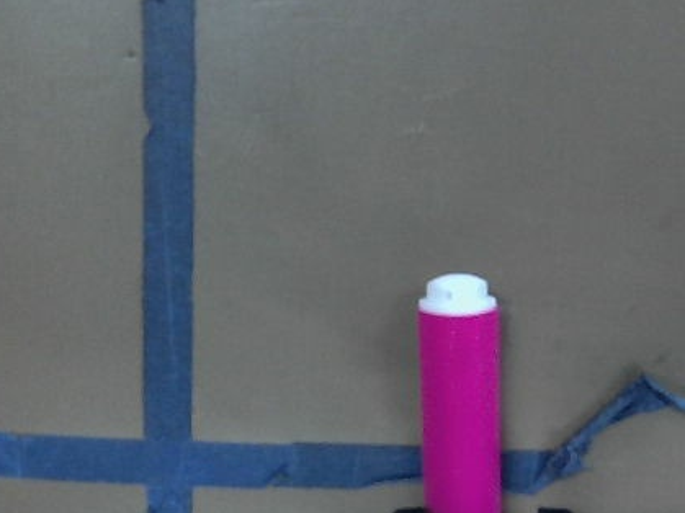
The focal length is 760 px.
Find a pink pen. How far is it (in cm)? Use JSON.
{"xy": [458, 309], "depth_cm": 14.6}
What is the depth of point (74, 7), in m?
0.147
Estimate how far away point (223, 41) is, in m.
0.148
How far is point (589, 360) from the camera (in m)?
0.158
